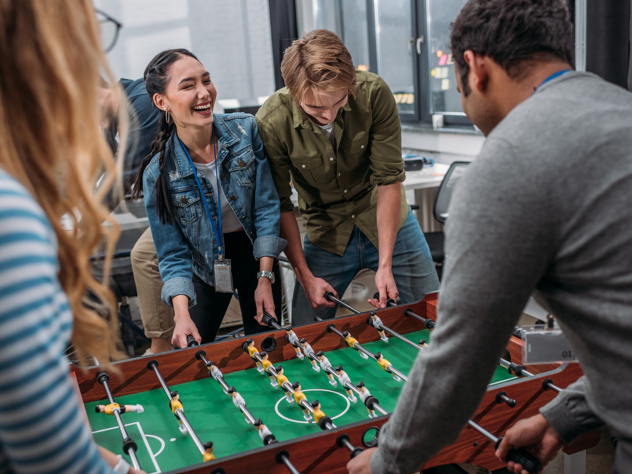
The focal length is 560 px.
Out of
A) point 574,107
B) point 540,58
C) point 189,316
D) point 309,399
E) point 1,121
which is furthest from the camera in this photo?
point 189,316

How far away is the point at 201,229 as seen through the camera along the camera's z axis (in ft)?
7.43

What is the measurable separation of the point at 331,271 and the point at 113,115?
6.01 ft

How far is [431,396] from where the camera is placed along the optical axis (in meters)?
0.91

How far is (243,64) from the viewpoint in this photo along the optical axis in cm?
652

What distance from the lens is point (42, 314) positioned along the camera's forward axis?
0.57 metres

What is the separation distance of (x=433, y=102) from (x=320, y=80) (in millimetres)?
4009

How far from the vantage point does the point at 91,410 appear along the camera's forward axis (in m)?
1.54

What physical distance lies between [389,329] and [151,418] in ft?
2.68

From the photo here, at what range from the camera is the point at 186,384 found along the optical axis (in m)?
1.68

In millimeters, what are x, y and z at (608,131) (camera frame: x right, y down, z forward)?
(411, -149, 800)

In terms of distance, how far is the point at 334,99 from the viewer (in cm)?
211

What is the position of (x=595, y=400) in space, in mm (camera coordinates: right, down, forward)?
(443, 259, 900)

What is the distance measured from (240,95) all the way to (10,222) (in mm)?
6272

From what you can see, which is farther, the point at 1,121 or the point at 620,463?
the point at 620,463

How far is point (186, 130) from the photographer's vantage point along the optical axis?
7.22ft

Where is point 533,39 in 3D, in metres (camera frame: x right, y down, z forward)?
(0.39, -0.35, 1.02)

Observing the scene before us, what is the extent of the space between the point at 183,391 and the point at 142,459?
0.33m

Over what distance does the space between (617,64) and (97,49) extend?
10.6 feet

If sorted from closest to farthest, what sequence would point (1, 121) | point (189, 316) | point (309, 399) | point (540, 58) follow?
point (1, 121) → point (540, 58) → point (309, 399) → point (189, 316)

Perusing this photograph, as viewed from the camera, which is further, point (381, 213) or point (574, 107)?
point (381, 213)

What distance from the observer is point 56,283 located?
2.02 ft

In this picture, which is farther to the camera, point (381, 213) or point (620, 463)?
point (381, 213)
